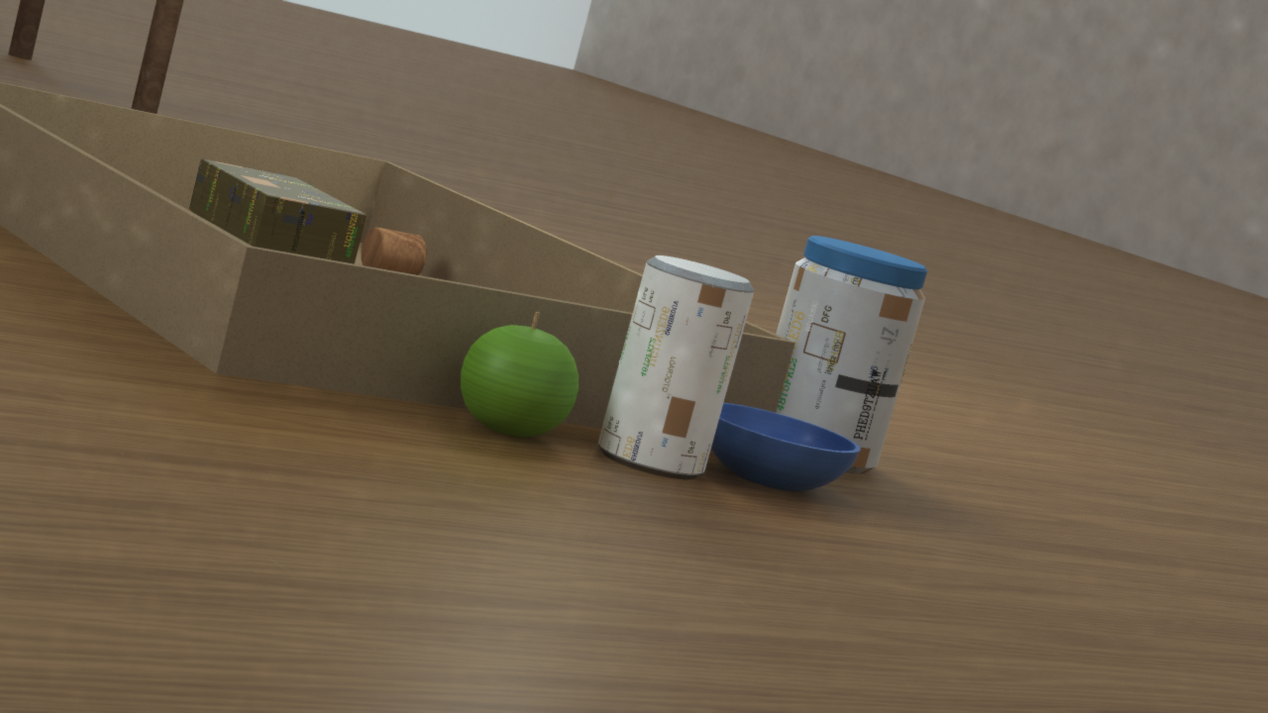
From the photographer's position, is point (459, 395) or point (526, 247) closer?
point (459, 395)

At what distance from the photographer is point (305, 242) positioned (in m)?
1.728

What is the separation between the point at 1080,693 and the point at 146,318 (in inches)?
24.47

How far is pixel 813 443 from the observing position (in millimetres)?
1568

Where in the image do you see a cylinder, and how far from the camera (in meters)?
[393, 251], 1.934 meters

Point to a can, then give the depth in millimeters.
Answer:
(675, 367), 1441 millimeters

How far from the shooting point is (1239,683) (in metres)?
1.315

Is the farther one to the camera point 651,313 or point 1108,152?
point 1108,152

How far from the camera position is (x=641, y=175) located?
373.8 cm

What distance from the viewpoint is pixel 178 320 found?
145.8 centimetres

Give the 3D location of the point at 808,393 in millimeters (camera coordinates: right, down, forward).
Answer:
(115, 24, 1619)

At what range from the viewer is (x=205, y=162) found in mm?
1807

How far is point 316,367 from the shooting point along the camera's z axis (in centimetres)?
144.0

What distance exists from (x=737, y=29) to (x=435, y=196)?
4.469 m

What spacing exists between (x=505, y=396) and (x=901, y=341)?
323 millimetres

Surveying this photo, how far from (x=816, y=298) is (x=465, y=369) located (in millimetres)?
282

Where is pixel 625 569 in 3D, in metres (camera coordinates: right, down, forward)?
(-0.004, 0.104, 1.201)

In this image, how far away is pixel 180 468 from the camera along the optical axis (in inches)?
45.83

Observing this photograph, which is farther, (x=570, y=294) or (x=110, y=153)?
(x=110, y=153)
